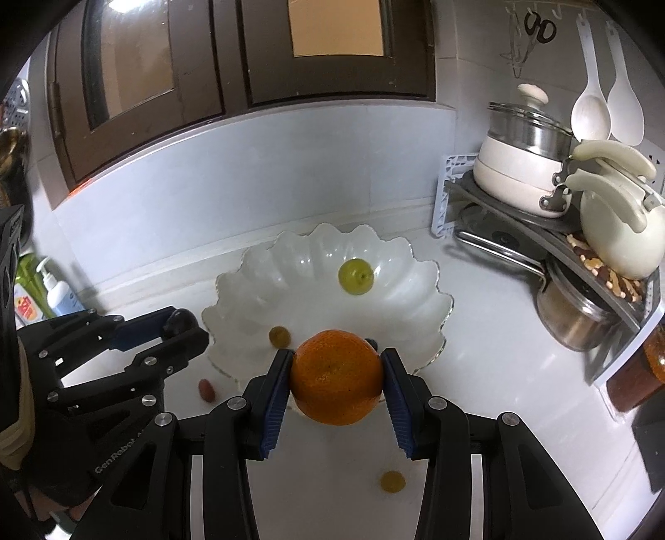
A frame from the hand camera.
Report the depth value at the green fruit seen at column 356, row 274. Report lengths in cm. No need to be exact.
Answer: Approximately 33 cm
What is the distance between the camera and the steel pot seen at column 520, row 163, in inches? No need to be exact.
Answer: Approximately 10 in
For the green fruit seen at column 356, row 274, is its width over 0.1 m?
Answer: No
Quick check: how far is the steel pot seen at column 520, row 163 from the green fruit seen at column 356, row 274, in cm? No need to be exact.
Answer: Approximately 28 cm
